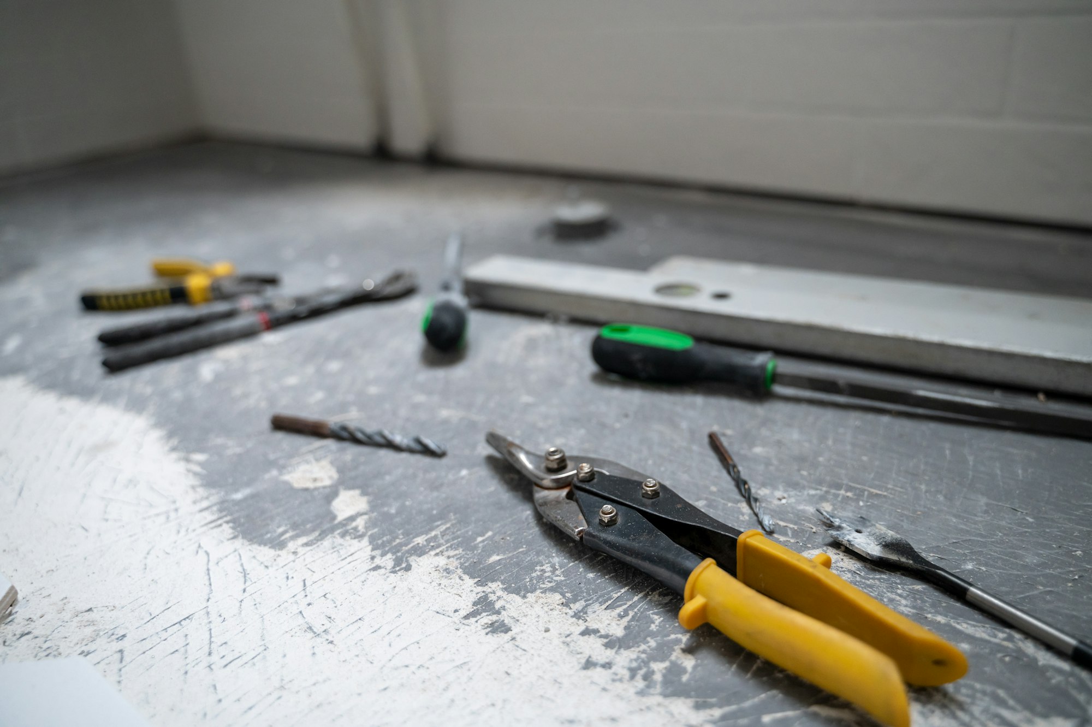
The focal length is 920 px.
the masonry drill bit located at 357,436 vs the flat screwdriver located at 447,302 farther:
The flat screwdriver
range to the black rubber handle located at 679,358:
572mm
the pliers with yellow handle located at 180,286 depth from viewpoint:
763mm
more distant: the yellow tool handle located at 845,609 or the spot at pixel 165,538:
The spot at pixel 165,538
depth reading for the spot at pixel 661,51:
955mm
direct distance the yellow tool handle located at 845,609–the masonry drill bit located at 357,436:
299mm
Distance (the pliers with yellow handle located at 180,286, the black rubber handle located at 679,358):
434mm
range to the spot at pixel 604,416:
562mm
